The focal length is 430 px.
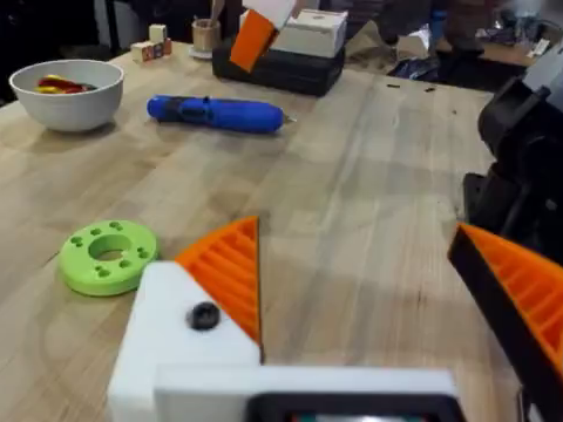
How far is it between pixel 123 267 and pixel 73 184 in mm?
183

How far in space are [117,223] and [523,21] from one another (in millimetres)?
2362

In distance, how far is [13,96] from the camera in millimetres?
2613

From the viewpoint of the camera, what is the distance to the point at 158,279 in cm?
14.3

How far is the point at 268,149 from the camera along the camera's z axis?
2.009 ft

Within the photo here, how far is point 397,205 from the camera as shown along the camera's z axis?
0.52 meters

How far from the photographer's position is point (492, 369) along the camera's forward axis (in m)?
0.34

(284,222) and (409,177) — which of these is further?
(409,177)

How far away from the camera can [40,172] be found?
0.51 meters

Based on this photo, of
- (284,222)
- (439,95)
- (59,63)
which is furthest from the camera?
(439,95)

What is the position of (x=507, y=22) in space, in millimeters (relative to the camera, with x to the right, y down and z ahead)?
(1098, -918, 2164)

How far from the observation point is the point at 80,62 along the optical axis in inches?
25.63

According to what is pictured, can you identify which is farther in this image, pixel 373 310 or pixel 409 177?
pixel 409 177

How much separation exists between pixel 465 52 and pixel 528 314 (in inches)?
72.87

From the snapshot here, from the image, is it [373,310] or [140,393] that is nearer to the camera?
[140,393]

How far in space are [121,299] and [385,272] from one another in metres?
0.25

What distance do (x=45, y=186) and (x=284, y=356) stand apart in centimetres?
35.2

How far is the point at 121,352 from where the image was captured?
123mm

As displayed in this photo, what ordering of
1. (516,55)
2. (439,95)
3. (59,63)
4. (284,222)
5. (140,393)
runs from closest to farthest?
(140,393)
(284,222)
(59,63)
(439,95)
(516,55)

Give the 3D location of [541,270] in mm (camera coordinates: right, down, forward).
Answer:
(111, 26, 190)

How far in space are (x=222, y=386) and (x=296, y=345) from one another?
23.9 cm

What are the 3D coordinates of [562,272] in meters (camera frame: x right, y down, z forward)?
(0.114, 0.025, 0.181)

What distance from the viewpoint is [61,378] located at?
0.978 ft
